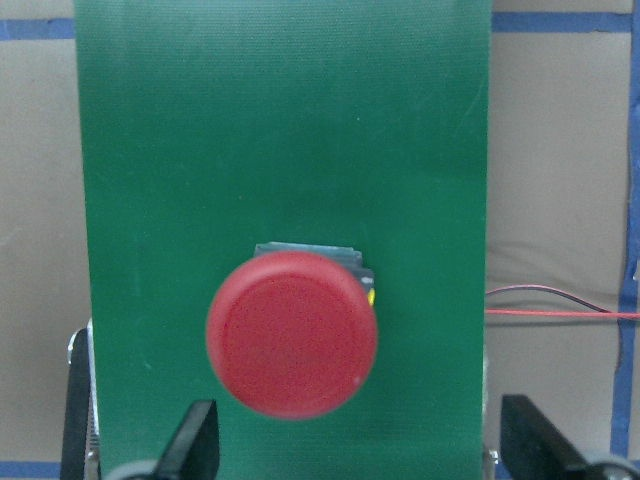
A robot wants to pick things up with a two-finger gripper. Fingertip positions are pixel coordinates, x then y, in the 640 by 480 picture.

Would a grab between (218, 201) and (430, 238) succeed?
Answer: No

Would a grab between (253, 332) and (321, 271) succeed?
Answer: No

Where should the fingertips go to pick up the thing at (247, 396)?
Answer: [[195, 284], [398, 342]]

